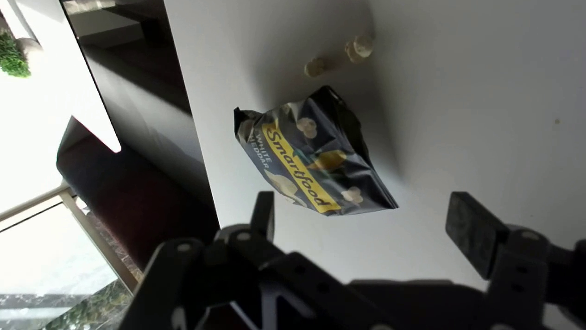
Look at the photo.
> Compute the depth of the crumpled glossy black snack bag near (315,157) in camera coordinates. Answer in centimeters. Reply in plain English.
Along the camera's viewing axis, the crumpled glossy black snack bag near (315,157) is 28.4 cm out.
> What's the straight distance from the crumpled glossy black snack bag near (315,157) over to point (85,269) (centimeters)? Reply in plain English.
The straight-line distance between the crumpled glossy black snack bag near (315,157) and point (85,269) is 252.6 cm.
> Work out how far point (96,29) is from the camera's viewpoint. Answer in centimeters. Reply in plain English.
The camera sees point (96,29) at a depth of 188.3 cm.
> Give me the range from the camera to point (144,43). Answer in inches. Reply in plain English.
The camera sees point (144,43) at a depth of 74.5 in.
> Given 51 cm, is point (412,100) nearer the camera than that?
Yes
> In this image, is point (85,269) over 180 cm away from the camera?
Yes
